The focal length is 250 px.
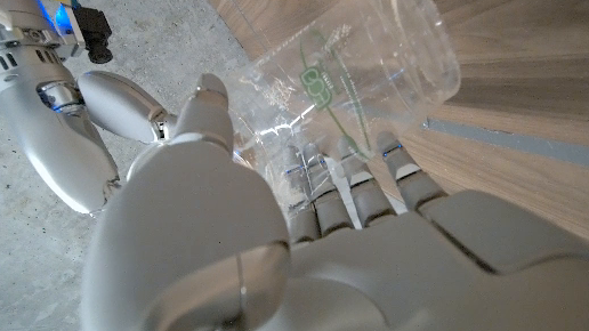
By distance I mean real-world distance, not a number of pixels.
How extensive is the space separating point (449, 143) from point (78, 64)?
87.2 centimetres

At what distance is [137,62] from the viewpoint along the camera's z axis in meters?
0.711

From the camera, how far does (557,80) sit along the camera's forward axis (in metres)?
0.158

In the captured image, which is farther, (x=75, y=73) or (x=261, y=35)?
(x=75, y=73)

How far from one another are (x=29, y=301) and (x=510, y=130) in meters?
1.233

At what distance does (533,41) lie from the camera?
155mm

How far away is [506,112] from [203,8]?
0.777m

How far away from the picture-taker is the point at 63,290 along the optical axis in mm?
816

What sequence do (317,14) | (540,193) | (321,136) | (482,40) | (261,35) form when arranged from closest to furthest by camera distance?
(321,136)
(482,40)
(540,193)
(317,14)
(261,35)

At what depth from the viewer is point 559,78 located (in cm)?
15.6

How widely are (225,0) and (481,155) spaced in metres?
0.601

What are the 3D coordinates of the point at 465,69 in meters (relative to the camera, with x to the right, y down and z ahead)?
(0.139, -0.072, 0.206)

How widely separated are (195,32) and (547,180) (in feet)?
2.668

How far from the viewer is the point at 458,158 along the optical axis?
0.292 metres

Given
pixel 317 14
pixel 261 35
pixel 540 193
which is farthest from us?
pixel 261 35

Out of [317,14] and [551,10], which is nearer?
[551,10]

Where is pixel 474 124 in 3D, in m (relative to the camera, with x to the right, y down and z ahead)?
(0.169, -0.035, 0.238)

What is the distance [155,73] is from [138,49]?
0.067 m

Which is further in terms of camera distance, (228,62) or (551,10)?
(228,62)

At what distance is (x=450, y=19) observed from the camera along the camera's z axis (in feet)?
0.617

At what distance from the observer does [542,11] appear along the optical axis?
142 mm

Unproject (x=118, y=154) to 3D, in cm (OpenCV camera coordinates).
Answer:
(-52.5, -3.0, 75.7)

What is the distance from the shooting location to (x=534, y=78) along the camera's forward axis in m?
0.168
